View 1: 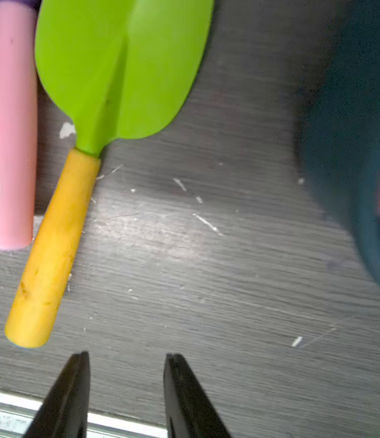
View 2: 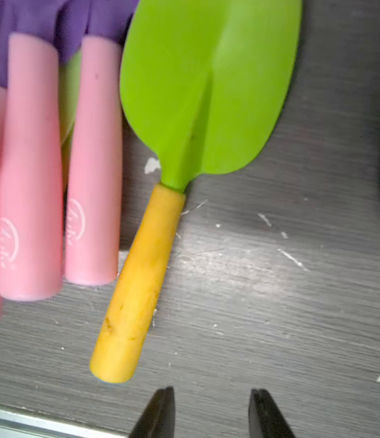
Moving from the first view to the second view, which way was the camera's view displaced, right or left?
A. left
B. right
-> A
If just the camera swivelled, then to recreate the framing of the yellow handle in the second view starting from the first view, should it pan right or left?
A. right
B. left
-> B
